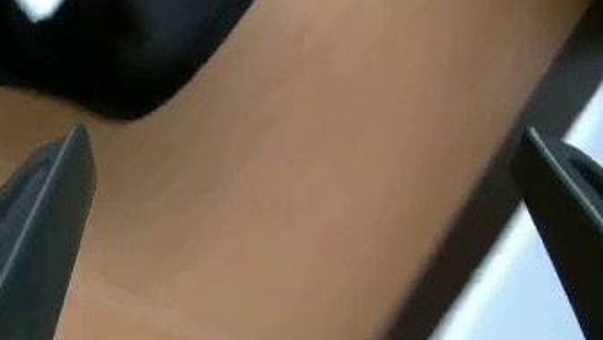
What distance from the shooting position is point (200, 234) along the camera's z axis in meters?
0.61

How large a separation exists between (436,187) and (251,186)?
0.710 feet

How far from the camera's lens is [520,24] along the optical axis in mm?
648

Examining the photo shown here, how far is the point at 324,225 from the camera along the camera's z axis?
25.61 inches

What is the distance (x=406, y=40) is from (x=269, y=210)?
9.04 inches

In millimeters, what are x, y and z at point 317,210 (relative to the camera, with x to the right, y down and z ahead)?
(18, 44, 644)

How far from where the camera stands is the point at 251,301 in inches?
25.81

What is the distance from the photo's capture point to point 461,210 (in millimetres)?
706

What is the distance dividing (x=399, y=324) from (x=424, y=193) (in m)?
0.16

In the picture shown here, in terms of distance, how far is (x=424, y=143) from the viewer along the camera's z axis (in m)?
0.66

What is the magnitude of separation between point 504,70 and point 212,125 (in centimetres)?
32.9

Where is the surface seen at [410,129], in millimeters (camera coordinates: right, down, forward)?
(119, -46, 647)

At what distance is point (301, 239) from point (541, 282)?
0.24 metres

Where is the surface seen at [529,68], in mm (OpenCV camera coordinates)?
(257, -115, 674)

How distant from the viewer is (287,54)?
22.94 inches

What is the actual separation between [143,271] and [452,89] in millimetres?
387

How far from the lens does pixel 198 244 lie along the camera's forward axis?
616 millimetres

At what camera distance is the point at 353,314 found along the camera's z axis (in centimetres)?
69.7
